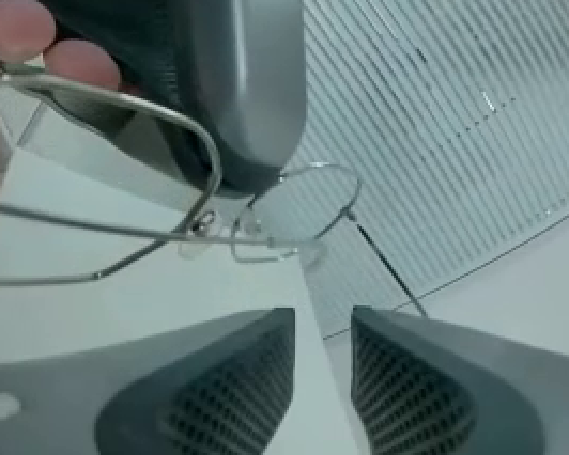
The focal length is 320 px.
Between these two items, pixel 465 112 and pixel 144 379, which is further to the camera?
pixel 465 112

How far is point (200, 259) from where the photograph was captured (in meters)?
0.52

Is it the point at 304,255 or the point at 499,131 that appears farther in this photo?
the point at 304,255

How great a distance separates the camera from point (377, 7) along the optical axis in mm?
498

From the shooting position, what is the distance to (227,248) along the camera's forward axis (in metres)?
0.59

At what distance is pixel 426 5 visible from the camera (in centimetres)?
47.6

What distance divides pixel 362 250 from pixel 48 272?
1.992 feet

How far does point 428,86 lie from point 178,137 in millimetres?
606

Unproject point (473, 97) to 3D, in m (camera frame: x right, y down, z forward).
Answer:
(0.379, -0.247, 0.540)

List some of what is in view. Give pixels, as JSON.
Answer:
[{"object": "glasses", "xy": [200, 225]}]

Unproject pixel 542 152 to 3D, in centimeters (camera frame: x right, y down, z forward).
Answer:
(55.7, -13.6, 56.1)

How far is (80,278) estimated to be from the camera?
0.35 m

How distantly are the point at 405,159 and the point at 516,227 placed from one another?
1.073 ft

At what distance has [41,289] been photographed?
31.3 centimetres

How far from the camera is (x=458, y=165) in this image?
61.3 centimetres

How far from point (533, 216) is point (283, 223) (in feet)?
1.93

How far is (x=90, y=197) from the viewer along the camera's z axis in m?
0.41

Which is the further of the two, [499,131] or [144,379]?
[499,131]
